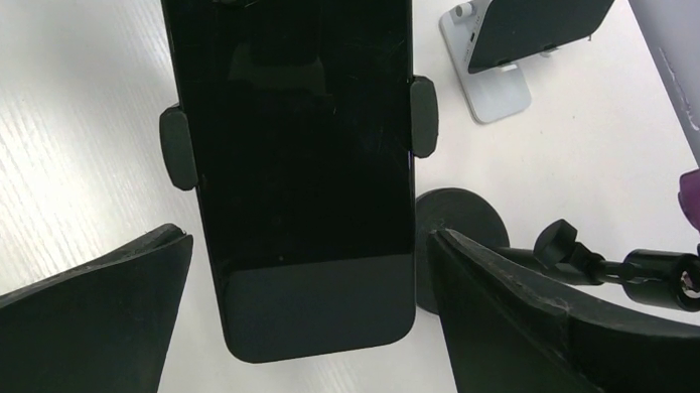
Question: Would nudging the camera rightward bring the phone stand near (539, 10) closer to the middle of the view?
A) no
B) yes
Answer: B) yes

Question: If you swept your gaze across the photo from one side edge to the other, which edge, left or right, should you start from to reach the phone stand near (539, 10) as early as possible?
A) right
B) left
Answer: A) right

